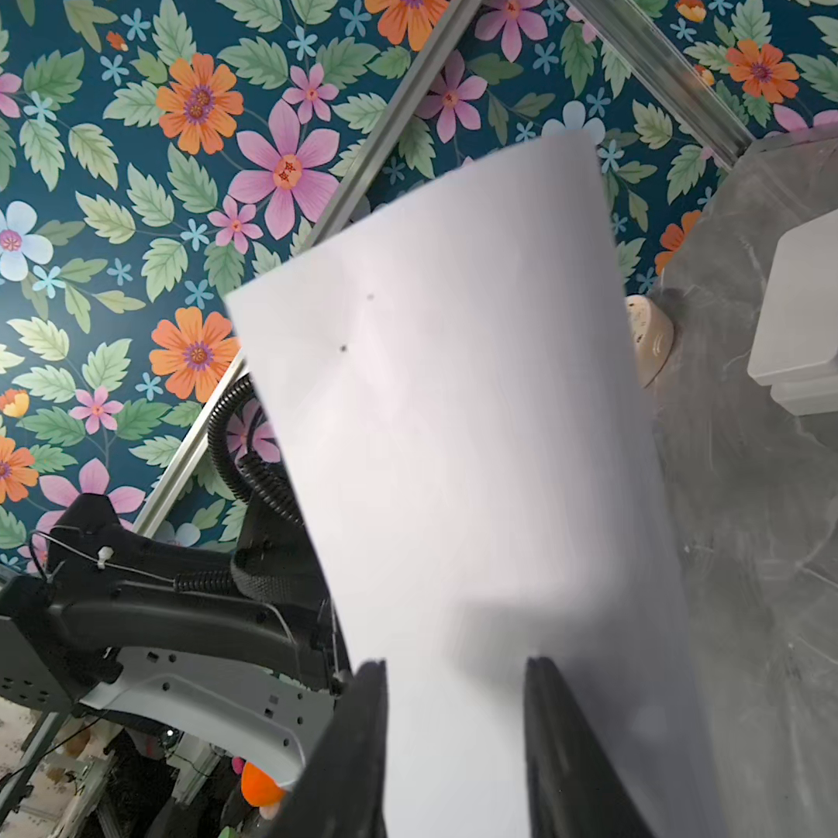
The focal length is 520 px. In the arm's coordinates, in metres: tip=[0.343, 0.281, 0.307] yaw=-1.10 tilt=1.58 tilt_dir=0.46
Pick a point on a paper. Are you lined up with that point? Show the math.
Paper: at (439, 355)
Spot straight below the gripper: (519, 732)
Offset right in the image ~ 0.040 m (as if seen from straight overhead; perspective puts the point's pixel left of the landing spot)
Offset up in the image ~ 0.022 m
Image right, in the arm's axes = (cos(yaw), sin(yaw)) = (cos(-1.10), sin(-1.10)) = (0.454, -0.891)
Image up, in the arm's axes = (-sin(yaw), cos(yaw)) = (0.891, 0.454)
Move = offset right * image right + offset up * image up = 0.040 * (0.454, -0.891) + 0.022 * (0.891, 0.454) = (0.038, -0.026) m
Goal = tip + move = (0.343, 0.281) + (0.038, -0.026) = (0.381, 0.255) m
Distance to move = sqrt(0.038**2 + (-0.026)**2) = 0.046 m
Lined up (within 0.02 m)? 0.046 >= 0.02, so no
